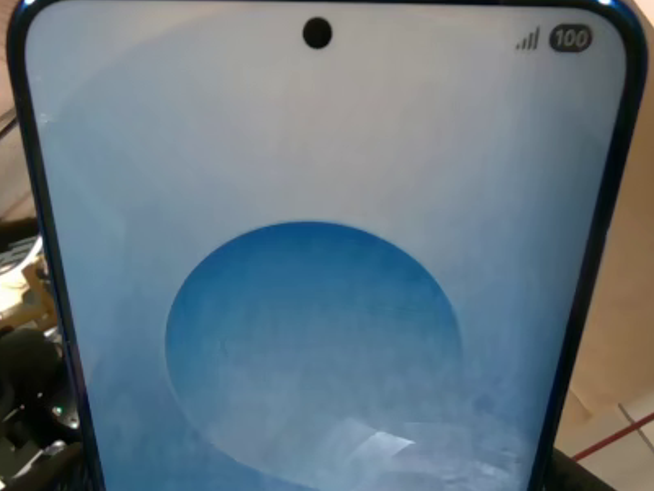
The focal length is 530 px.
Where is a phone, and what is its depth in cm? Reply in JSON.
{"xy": [327, 160], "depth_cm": 6.8}
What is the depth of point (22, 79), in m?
0.065
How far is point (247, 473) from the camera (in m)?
0.088
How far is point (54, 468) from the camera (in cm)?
7.9
